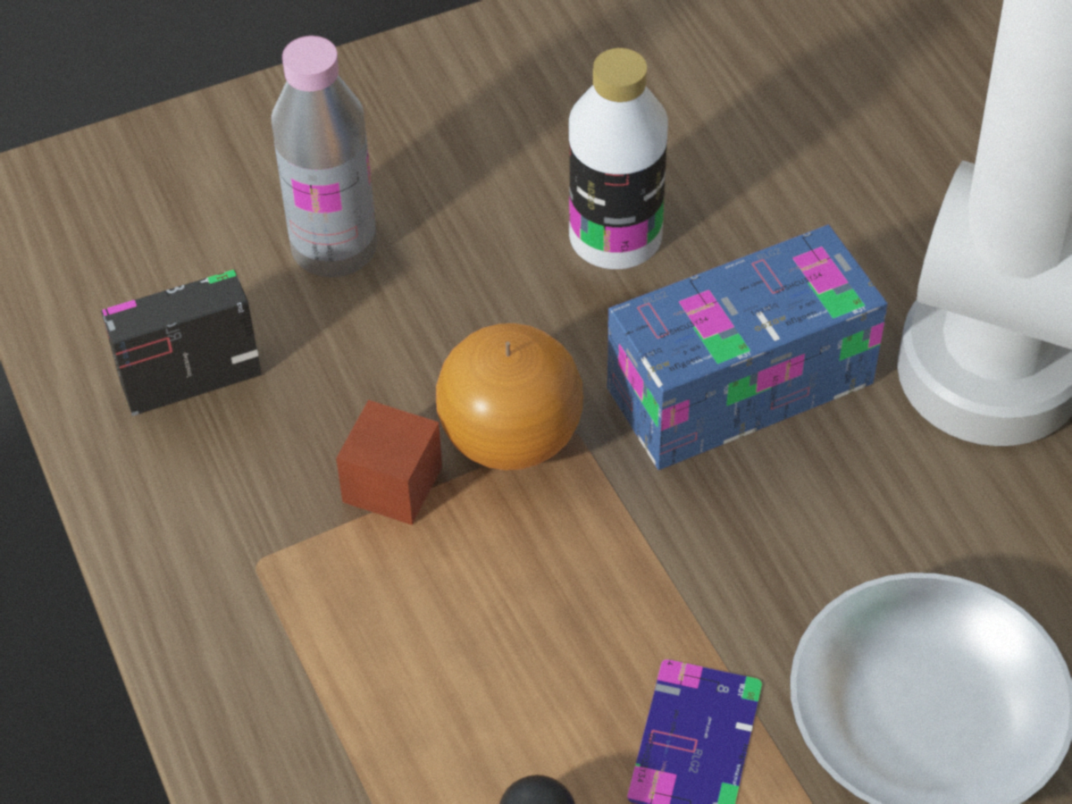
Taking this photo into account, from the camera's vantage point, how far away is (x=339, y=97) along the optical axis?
4.101ft

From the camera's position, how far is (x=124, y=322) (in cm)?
123.9

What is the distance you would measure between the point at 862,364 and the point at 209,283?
0.37m

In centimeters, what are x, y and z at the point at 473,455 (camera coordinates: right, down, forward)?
(-3.5, 2.9, 122.8)

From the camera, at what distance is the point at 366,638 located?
1.20m

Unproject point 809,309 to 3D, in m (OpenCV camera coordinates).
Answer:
(0.151, -0.051, 1.231)

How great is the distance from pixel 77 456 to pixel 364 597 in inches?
7.61

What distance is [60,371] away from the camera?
130.6 centimetres

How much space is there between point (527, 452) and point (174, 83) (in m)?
1.22

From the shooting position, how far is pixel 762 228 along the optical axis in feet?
4.48

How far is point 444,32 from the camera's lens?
1472mm

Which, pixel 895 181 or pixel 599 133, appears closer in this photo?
pixel 599 133

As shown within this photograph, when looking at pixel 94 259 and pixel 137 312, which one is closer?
pixel 137 312

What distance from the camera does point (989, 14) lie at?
147.6cm

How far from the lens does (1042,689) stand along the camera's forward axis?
1.15 meters

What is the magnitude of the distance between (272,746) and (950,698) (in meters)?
0.35

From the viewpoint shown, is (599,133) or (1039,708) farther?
(599,133)
